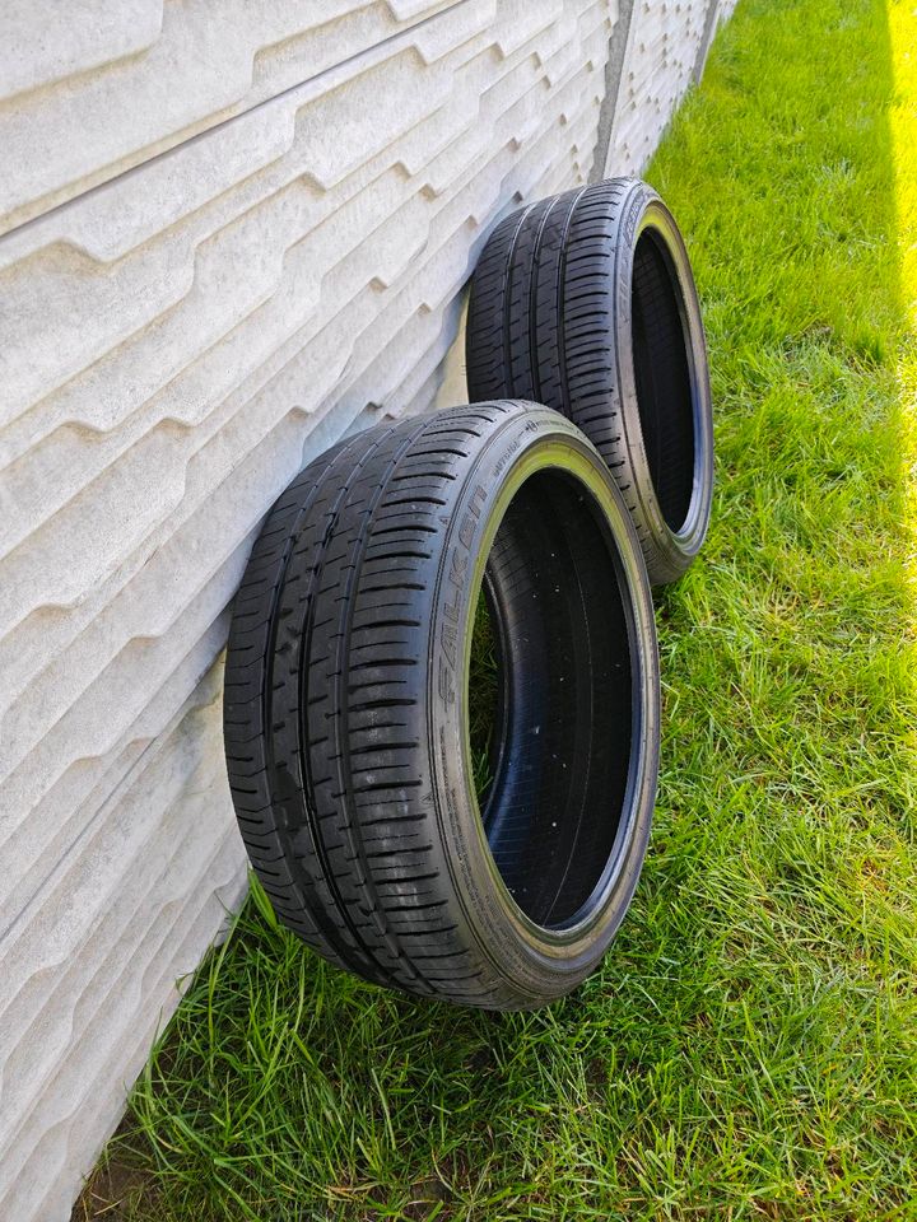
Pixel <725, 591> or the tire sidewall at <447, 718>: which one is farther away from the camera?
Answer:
pixel <725, 591>
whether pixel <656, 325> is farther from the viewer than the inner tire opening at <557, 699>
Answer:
yes
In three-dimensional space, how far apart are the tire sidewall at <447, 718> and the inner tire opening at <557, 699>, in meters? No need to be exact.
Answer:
0.5
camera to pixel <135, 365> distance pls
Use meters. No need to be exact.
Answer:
0.9
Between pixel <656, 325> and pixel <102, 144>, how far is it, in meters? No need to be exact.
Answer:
1.2
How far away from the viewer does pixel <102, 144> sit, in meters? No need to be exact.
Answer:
0.9
